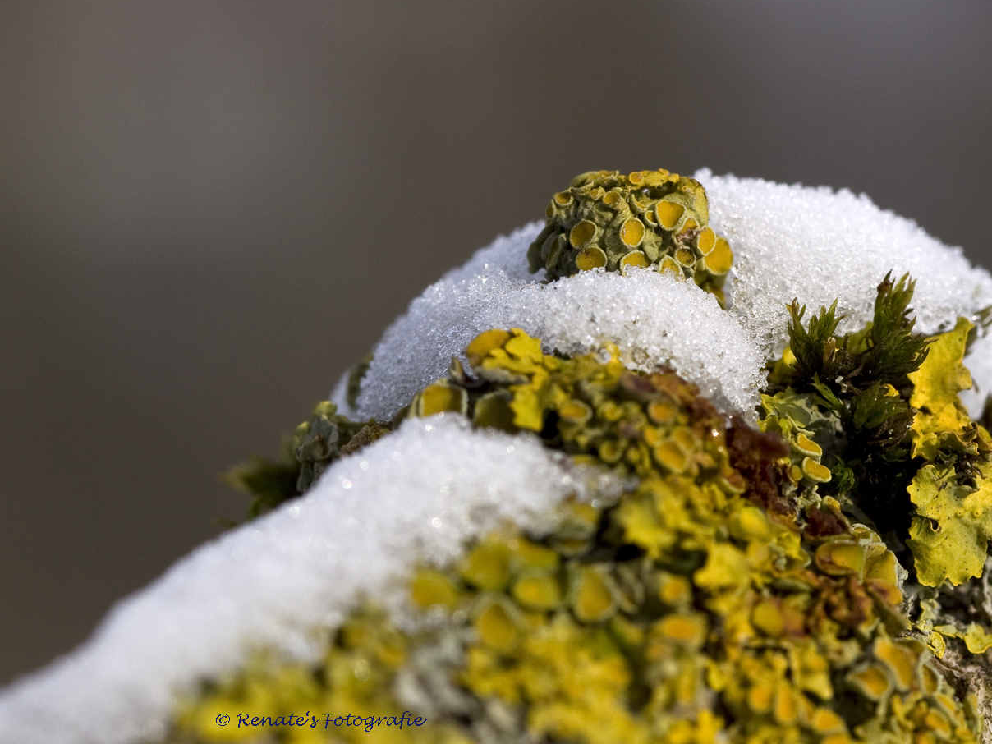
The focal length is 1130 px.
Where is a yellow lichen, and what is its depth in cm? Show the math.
Location: (633, 228)
Opposite edges: (547, 221), (729, 245)
Apparent size = √((729 - 547)² + (245 - 221)²) = 184 px
Real size ≈ 1.2 cm
Distance from the camera = focal length × real size / apparent size = 1130 × 1.2 / 184 = 7.4 cm
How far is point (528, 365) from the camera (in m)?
0.06
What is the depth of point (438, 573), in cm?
5.5
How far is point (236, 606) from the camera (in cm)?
5.2
